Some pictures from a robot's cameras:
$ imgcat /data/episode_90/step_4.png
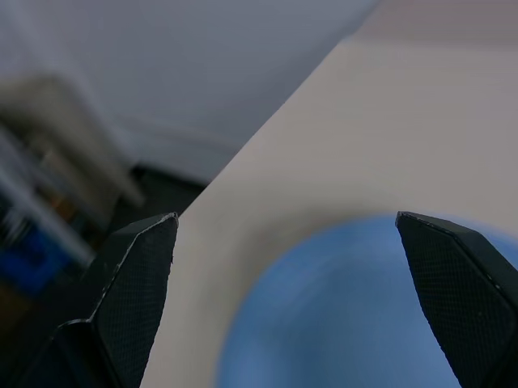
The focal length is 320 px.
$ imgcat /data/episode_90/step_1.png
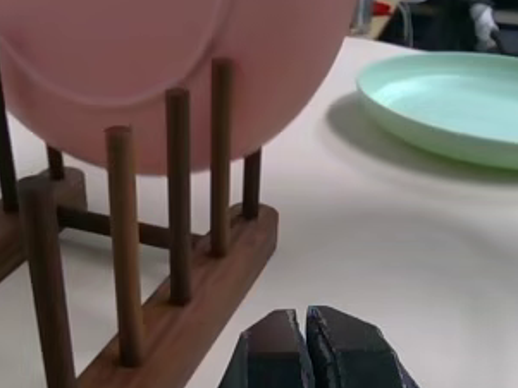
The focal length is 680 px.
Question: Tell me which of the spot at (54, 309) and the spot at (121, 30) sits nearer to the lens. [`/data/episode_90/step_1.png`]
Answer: The spot at (54, 309).

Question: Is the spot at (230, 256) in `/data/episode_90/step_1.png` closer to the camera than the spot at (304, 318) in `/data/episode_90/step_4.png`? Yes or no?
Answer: No.

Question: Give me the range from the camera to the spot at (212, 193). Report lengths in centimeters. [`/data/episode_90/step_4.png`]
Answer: 25.8 cm.

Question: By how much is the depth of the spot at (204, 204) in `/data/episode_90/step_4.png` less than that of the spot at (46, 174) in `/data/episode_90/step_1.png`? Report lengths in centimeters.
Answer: 9.5 cm.

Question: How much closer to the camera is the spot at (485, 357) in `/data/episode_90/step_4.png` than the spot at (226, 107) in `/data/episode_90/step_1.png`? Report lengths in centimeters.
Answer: 19.0 cm.

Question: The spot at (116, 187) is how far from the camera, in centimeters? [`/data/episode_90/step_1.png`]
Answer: 18.9 cm.

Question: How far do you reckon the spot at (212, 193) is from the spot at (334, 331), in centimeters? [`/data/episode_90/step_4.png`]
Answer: 14.0 cm.

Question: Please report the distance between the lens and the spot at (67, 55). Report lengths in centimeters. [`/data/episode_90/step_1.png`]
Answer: 27.8 cm.

